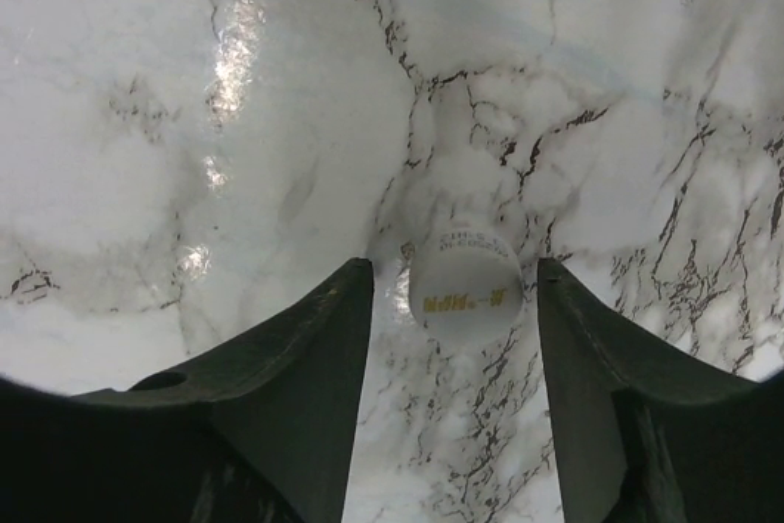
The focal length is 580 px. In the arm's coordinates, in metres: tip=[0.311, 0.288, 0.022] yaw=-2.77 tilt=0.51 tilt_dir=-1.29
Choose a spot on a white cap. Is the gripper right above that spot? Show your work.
White cap: pixel (464, 272)
Spot straight below the gripper: (452, 271)
Error right in the picture ≈ 0.002 m
Error up in the picture ≈ 0.002 m
Picture right, in the arm's axes = (cos(yaw), sin(yaw)) = (cos(-2.77), sin(-2.77)) = (-0.932, -0.363)
Picture up, in the arm's axes = (-sin(yaw), cos(yaw)) = (0.363, -0.932)
Move = error right * picture right + error up * picture up = 0.002 * (-0.932, -0.363) + 0.002 * (0.363, -0.932) = (-0.001, -0.003) m
New position = tip + move = (0.311, 0.288) + (-0.001, -0.003) = (0.310, 0.285) m
Distance to move = sqrt((-0.001)^2 + (-0.003)^2) = 0.003 m
Lined up (within 0.02 m)? 0.003 < 0.02, so yes
